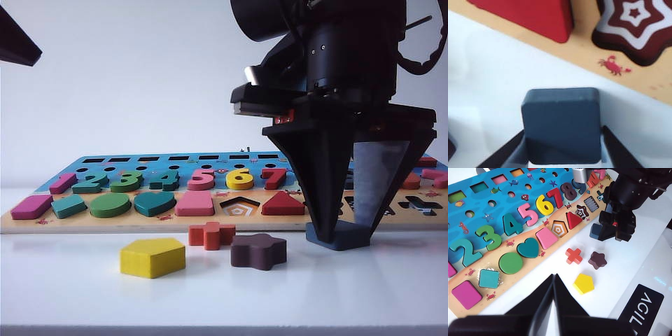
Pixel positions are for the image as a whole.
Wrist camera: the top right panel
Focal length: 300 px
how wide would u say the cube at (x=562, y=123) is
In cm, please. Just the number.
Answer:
3.1
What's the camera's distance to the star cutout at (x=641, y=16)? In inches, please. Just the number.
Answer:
4.0
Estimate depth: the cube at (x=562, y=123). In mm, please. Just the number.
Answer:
119
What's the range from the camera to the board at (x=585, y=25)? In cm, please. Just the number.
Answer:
10.2
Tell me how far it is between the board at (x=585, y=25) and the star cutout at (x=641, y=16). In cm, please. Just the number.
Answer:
1.9
